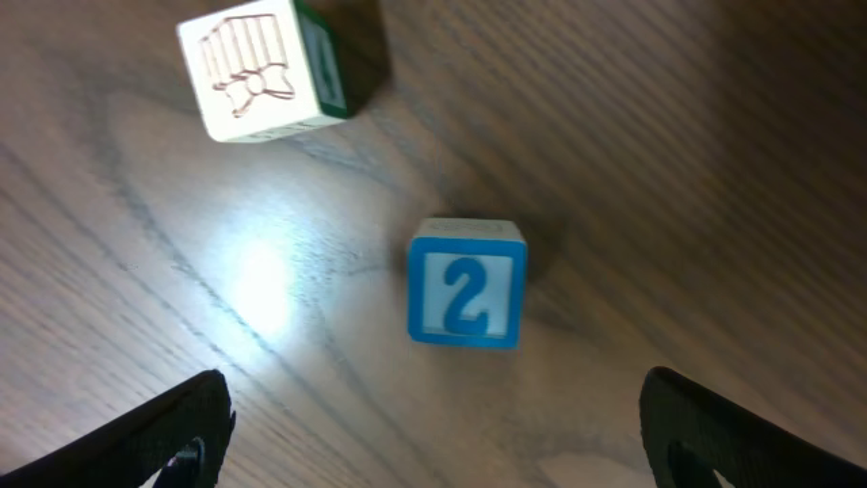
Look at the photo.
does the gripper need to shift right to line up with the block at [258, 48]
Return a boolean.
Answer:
False
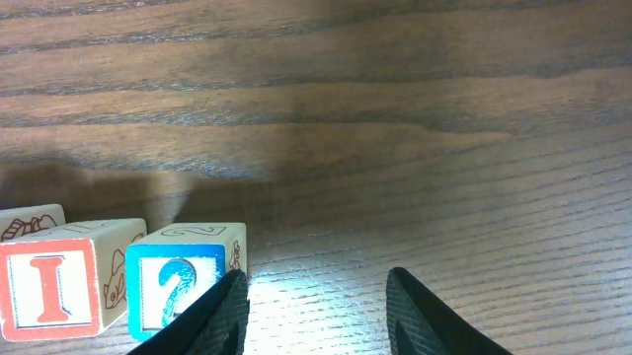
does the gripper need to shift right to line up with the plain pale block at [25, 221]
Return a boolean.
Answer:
False
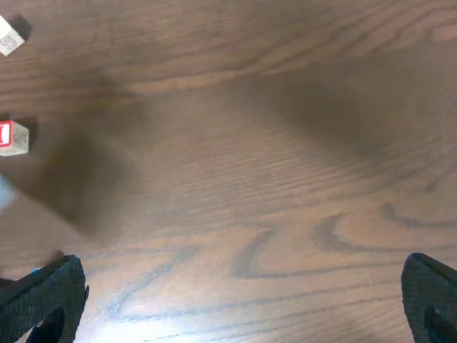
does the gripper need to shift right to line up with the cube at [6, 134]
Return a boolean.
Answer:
False
